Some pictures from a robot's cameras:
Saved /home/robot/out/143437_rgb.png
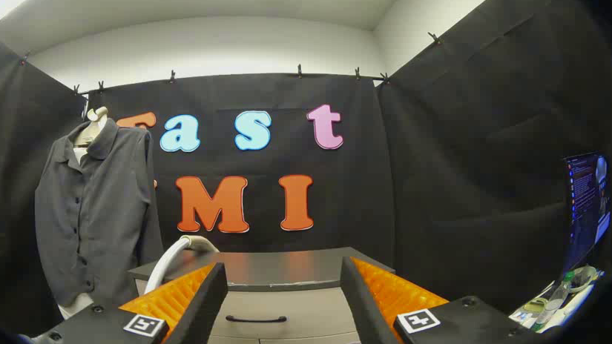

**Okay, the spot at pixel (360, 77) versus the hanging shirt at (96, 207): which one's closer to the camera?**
hanging shirt at (96, 207)

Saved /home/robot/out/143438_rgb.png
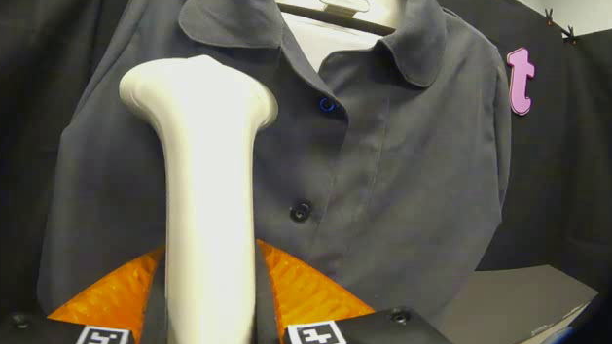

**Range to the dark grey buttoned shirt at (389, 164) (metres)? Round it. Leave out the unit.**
0.3

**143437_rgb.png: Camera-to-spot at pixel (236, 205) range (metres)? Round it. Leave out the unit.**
1.2

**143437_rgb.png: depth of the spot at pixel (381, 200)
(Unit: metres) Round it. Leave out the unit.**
1.4

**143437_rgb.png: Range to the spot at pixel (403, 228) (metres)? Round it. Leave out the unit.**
1.3

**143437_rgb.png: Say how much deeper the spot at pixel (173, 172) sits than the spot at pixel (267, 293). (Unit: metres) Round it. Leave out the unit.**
0.8

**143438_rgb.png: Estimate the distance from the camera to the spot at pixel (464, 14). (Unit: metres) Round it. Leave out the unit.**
1.0

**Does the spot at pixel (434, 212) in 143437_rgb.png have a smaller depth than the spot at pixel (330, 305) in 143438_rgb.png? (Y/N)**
N

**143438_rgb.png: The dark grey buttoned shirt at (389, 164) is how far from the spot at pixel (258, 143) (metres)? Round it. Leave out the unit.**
0.1

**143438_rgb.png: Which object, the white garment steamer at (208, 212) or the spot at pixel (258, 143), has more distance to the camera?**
spot at pixel (258, 143)

